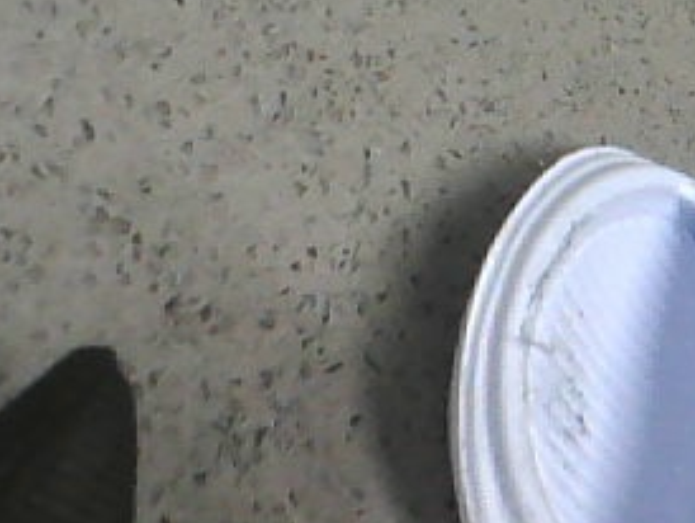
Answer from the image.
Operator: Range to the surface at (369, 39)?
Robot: 230 millimeters.
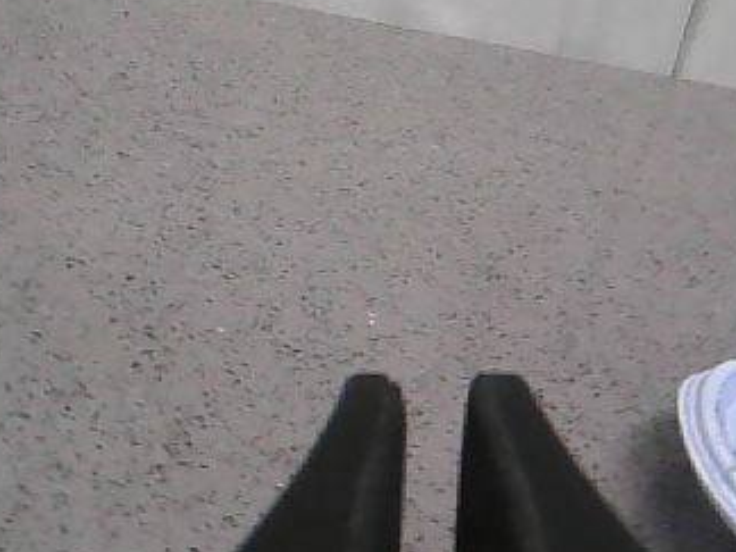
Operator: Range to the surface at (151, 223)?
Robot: 405 millimeters.
